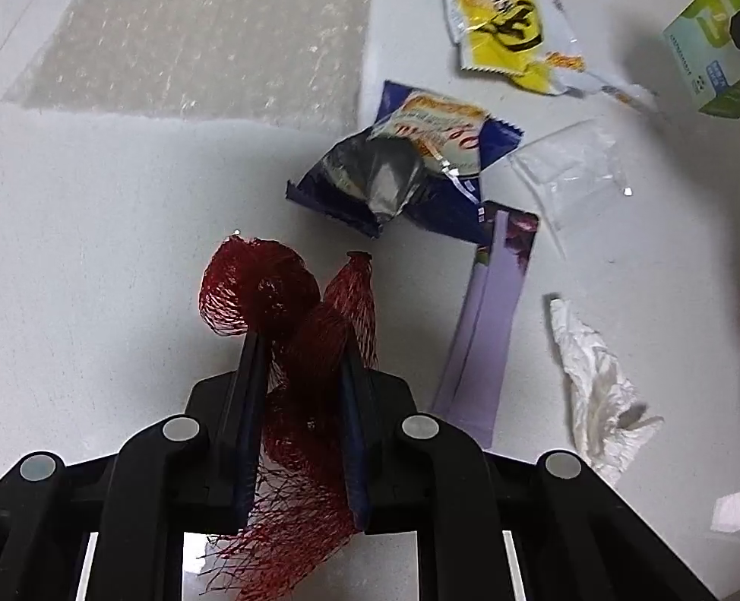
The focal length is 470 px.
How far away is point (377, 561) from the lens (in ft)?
0.539

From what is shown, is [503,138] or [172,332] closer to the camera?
[172,332]

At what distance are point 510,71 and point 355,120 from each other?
0.273 feet

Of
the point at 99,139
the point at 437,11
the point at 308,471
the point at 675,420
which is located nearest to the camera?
the point at 308,471

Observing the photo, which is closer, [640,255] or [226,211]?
[226,211]

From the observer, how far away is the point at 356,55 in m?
0.206

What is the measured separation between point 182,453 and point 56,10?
0.862 ft

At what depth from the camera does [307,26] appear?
0.205m

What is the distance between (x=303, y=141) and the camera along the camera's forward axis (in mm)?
192

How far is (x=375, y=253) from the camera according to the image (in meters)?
0.188

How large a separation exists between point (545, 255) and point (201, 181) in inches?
6.07

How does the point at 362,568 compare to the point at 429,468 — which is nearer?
the point at 429,468

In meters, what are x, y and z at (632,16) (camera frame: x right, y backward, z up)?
(0.209, -0.263, 0.198)

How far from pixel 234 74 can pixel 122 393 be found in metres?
0.150

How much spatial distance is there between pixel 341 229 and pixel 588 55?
19.9 centimetres

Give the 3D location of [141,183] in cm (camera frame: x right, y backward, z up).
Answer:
(-9.5, -17.5, 4.8)

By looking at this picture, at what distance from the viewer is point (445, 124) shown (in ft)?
0.525

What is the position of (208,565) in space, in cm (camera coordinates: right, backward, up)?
(-5.7, -15.2, -10.5)

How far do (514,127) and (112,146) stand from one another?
0.192 meters

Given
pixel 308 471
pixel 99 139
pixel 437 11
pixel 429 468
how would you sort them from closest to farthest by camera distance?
pixel 429 468
pixel 308 471
pixel 99 139
pixel 437 11

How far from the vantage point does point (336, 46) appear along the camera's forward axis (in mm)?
205

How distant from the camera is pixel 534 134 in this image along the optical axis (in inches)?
8.51

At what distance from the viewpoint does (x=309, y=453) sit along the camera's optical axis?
113 mm
